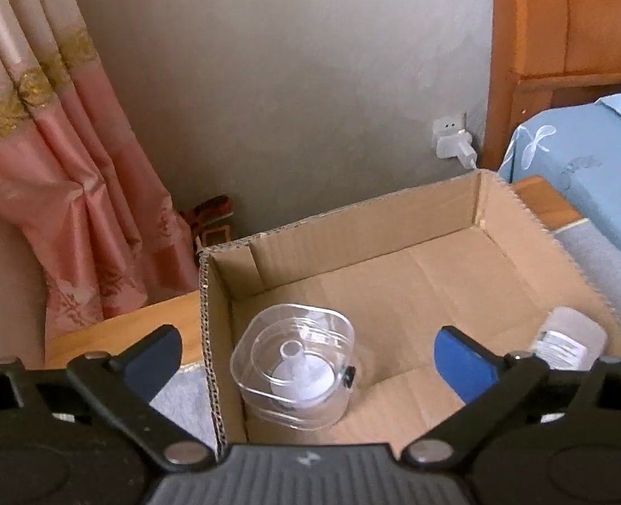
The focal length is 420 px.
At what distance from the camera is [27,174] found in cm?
43.4

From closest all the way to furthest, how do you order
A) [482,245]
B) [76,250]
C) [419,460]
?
1. [419,460]
2. [482,245]
3. [76,250]

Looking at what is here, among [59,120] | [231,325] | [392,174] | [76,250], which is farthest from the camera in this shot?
[392,174]

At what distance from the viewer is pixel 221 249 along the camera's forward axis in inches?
12.13

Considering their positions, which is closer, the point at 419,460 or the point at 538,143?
the point at 419,460

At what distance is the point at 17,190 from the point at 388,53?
70.5 centimetres

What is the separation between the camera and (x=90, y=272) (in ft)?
1.754

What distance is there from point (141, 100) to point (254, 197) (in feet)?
1.121

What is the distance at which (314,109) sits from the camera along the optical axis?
818 mm

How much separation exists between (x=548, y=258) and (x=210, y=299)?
246 mm

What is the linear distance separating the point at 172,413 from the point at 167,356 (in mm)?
188

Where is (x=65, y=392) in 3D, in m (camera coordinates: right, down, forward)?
(-0.058, 0.034, 0.083)

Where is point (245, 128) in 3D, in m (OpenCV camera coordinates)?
(-0.134, -0.253, 0.818)

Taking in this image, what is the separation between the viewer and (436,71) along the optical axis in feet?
2.621

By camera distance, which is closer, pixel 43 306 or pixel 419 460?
pixel 419 460

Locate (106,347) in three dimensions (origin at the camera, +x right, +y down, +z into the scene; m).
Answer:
(-0.186, 0.089, 0.343)

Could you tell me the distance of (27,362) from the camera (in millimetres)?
510

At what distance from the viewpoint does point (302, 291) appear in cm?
34.6

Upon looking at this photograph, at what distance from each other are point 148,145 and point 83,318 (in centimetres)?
41.4

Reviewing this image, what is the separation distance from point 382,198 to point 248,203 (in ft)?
2.186

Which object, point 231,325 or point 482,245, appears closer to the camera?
point 231,325

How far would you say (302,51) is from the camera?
725 millimetres

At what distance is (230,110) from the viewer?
78.4cm
